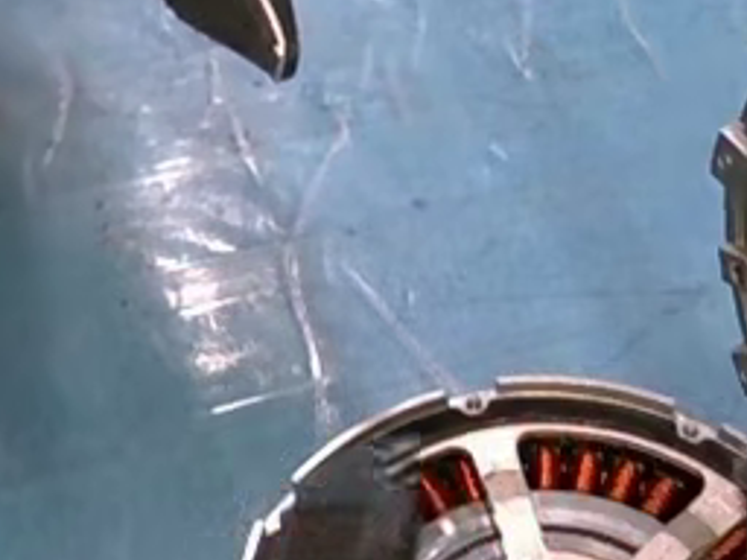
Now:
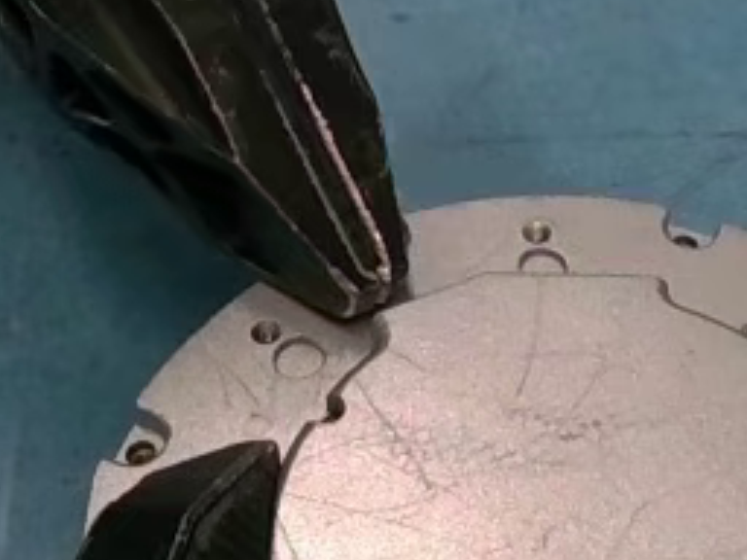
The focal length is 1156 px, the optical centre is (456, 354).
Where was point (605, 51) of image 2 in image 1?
[578, 225]
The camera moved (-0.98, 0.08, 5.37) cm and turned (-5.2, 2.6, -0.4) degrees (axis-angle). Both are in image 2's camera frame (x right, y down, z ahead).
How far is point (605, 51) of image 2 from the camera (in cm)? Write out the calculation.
In image 1: (578, 225)
Lens distortion: small
Corrected for the turn = (578, 225) rotated by (5.2, -2.6, 0.4) degrees = (528, 119)
Parallax in x = 528 - 605 = -77 px
Pixels from centre = 528 - 456 = 72 px
Depth = (focal length * move right - pixels from centre * move ahead) / parallax = (1156 * (-0.98) - 72 * 5.37) / (-77) = (-1132.88 - 386.64) / (-77) = -1519.52 / (-77) = 19.7 cm
